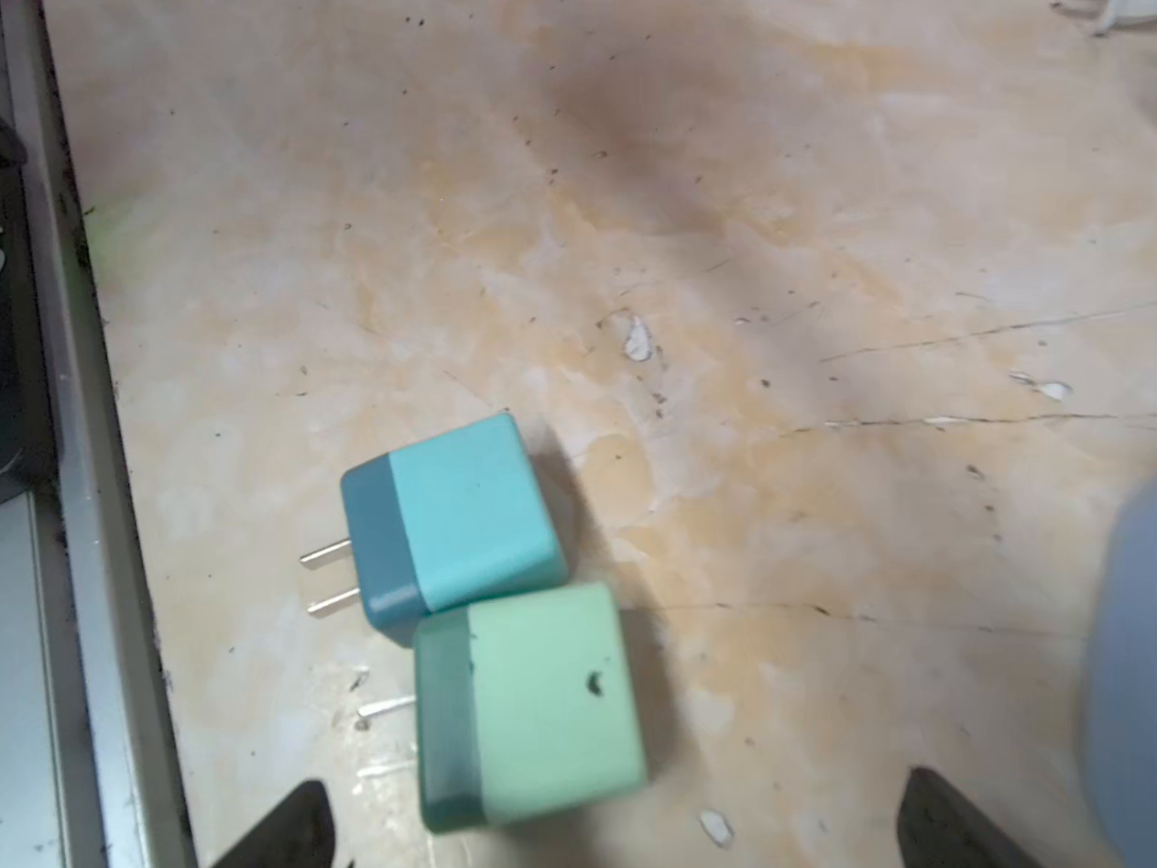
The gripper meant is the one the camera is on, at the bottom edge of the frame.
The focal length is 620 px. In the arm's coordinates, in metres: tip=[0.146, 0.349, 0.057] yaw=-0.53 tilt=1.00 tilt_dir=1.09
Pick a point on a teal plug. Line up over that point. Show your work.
Teal plug: at (447, 541)
Going straight down, the gripper lands at: (624, 832)
Offset right in the picture ≈ -0.039 m
Offset up in the picture ≈ 0.054 m
Picture right, in the arm's axes = (cos(yaw), sin(yaw)) = (cos(-0.53), sin(-0.53)) = (0.863, -0.506)
Picture up, in the arm's axes = (-sin(yaw), cos(yaw)) = (0.506, 0.863)
Move = offset right × picture right + offset up × picture up = -0.039 × (0.863, -0.506) + 0.054 × (0.506, 0.863) = (-0.006, 0.066) m
Target = tip + move = (0.146, 0.349) + (-0.006, 0.066) = (0.140, 0.415) m
Distance to move = √((-0.006)² + 0.066²) = 0.066 m
Lined up to begin with (within 0.02 m)? 0.066 ≥ 0.02, so no
